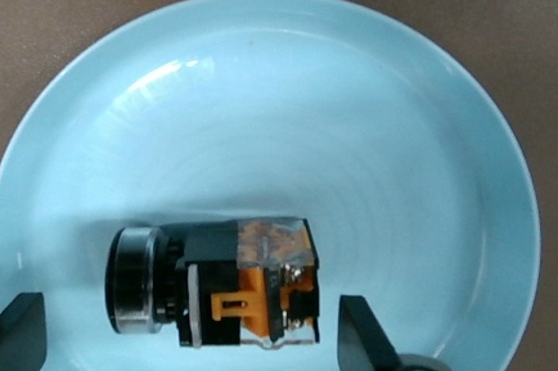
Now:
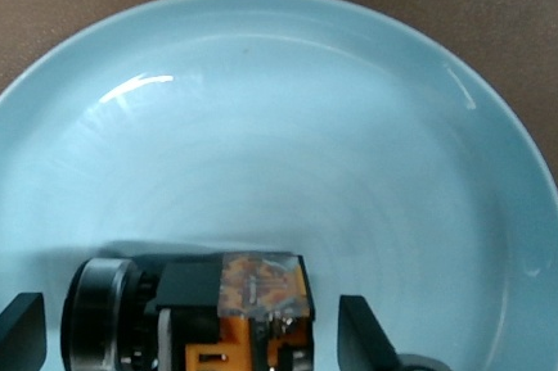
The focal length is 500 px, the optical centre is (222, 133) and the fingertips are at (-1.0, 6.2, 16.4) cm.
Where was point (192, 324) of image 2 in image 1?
[217, 274]
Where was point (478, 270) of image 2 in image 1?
[460, 228]
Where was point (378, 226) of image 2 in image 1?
[372, 192]
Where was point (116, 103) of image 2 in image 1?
[139, 93]
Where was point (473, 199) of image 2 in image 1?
[454, 167]
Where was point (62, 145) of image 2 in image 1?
[94, 132]
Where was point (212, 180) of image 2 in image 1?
[227, 156]
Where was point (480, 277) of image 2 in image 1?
[461, 235]
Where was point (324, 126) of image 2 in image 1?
[323, 108]
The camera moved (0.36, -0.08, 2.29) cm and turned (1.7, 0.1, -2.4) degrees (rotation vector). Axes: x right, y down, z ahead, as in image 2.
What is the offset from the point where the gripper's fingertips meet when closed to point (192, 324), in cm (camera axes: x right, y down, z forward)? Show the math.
Match in image 1: (217, 274)
Lens distortion: small
Corrected for the turn = (217, 274) rotated by (-1.7, -0.1, 2.4) degrees = (210, 290)
Shift in y = 290 - 324 = -34 px
Pixels from centre = 290 - 133 = 157 px
Depth = (focal length * move down - pixels from centre * move ahead) / shift = (500 * (-0.08) - 157 * 2.29) / (-34) = (-40 - 359.53) / (-34) = -399.53 / (-34) = 11.8 cm
Right of the camera = (x - centre x) * depth / focal length = (192 - 222) * 11.8 / 500 = -0.7 cm
Down from the camera = (y - centre y) * depth / focal length = (324 - 133) * 11.8 / 500 = 4.5 cm
Offset = (right, down, depth) - fingertips = (-0.7, 4.5, 11.8) - (-1.0, 6.2, 16.4) = (0.3, -1.7, -4.6) cm
If I closed now, would that point be between the fingertips? no
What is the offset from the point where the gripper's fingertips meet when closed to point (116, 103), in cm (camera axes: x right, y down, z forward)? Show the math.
Match in image 1: (139, 93)
Lens distortion: small
Corrected for the turn = (139, 93) rotated by (-1.7, -0.1, 2.4) degrees = (140, 104)
Shift in x = 140 - 116 = 24 px
Pixels from centre = 140 - 222 = -82 px
Depth = (focal length * move right - pixels from centre * move ahead) / shift = (500 * 0.36 - (-82) * 2.29) / 24 = (180 - (-187.78)) / 24 = 367.78 / 24 = 15.3 cm
Right of the camera = (x - centre x) * depth / focal length = (116 - 222) * 15.3 / 500 = -3.2 cm
Down from the camera = (y - centre y) * depth / focal length = (103 - 133) * 15.3 / 500 = -0.9 cm
Offset = (right, down, depth) - fingertips = (-3.2, -0.9, 15.3) - (-1.0, 6.2, 16.4) = (-2.2, -7.1, -1.1) cm
If I closed now, would that point be between the fingertips? no
